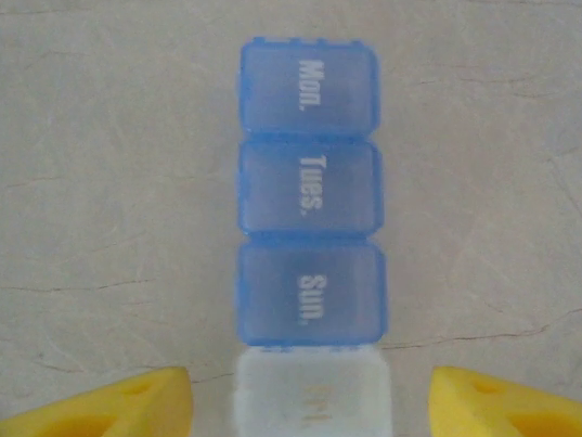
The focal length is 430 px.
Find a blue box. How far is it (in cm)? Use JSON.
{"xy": [306, 292], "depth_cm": 11.4}
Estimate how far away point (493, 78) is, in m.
0.15
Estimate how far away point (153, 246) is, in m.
0.13
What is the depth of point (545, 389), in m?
0.14
